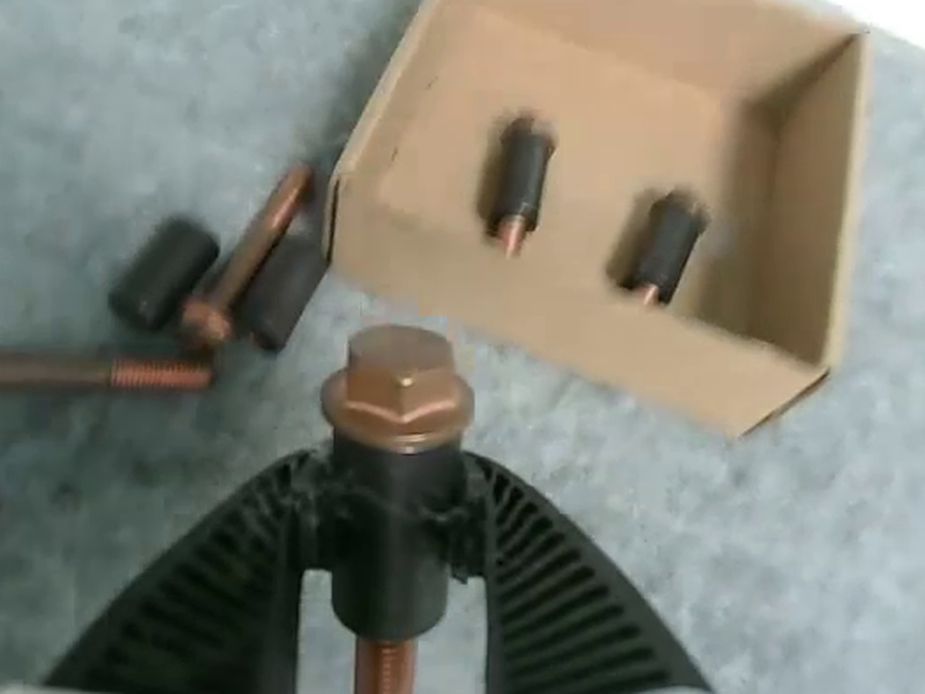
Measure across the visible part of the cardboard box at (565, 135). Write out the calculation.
True span ≈ 15.1 cm
Endpoints: (390, 61), (850, 256)
Apparent span = √((850 − 390)² + (256 − 61)²) = 500 px
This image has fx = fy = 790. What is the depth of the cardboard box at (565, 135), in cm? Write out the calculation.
Distance = focal length × true span ÷ apparent span = 790 × 15.1 ÷ 500 = 23.9 cm
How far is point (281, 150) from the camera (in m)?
0.283
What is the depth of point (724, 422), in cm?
25.6
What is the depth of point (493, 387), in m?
0.255
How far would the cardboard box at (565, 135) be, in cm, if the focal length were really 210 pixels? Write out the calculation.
Distance = focal length × true span ÷ apparent span = 210 × 15.1 ÷ 500 = 6.3 cm
